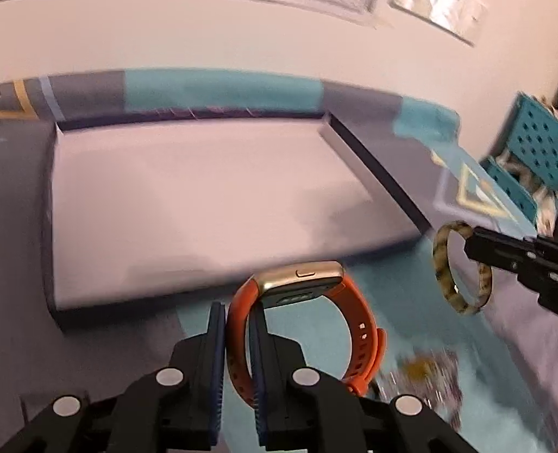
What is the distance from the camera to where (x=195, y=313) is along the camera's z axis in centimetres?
19.5

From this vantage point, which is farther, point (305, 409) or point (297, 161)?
point (297, 161)

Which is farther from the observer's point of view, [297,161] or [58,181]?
[297,161]

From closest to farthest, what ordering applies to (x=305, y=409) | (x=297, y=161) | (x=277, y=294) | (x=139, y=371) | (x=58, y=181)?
1. (x=305, y=409)
2. (x=277, y=294)
3. (x=139, y=371)
4. (x=58, y=181)
5. (x=297, y=161)

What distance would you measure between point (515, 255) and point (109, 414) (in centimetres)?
22.8

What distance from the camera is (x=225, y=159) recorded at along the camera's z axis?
0.991 feet

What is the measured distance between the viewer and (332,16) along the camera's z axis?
14.54 inches

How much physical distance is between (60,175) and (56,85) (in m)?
0.118

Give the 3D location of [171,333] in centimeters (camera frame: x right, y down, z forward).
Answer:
(-6.1, 6.3, 18.0)

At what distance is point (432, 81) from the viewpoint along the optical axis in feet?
1.733

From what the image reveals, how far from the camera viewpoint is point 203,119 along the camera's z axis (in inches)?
12.14

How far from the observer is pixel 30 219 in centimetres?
19.5

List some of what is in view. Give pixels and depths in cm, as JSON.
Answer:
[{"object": "jewelry", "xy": [428, 371], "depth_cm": 20.6}, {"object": "open navy tray", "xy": [374, 170], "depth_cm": 33.3}, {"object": "orange watch", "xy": [306, 312], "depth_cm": 22.0}]

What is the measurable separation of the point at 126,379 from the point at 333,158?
30.0cm

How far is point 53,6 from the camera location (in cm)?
21.8

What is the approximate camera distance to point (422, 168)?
1.391ft

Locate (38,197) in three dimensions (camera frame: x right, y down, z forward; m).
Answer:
(-0.185, -0.023, 0.210)
